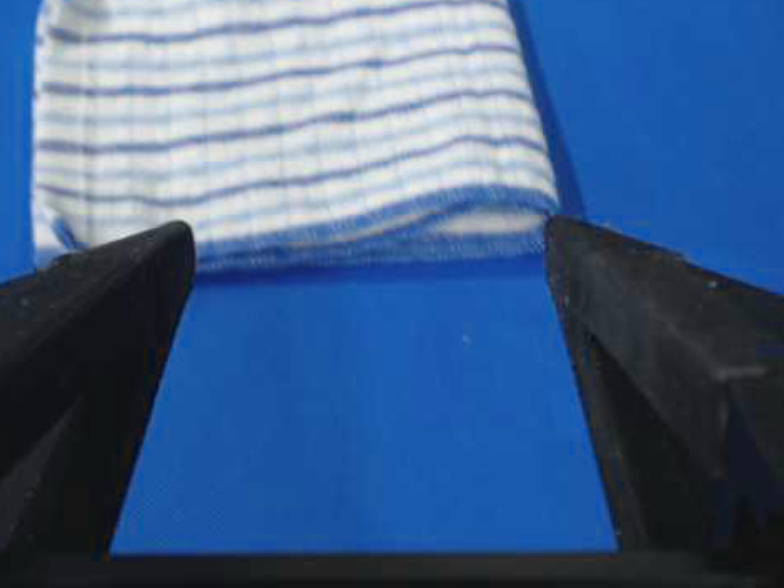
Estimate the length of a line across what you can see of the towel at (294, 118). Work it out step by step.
Actual size ≈ 17.7 cm
Endpoints: (31, 125), (540, 112)
Size in the image = √((540 − 31)² + (125 − 112)²) = 509 px
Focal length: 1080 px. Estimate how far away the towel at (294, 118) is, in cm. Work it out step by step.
Depth = focal length × actual size ÷ size in the image = 1080 × 17.7 ÷ 509 = 37.6 cm
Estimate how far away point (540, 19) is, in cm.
42.7
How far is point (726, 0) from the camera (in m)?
0.43
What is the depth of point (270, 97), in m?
0.39
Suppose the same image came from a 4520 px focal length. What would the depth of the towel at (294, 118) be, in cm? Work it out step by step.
Depth = focal length × actual size ÷ size in the image = 4520 × 17.7 ÷ 509 = 157.2 cm
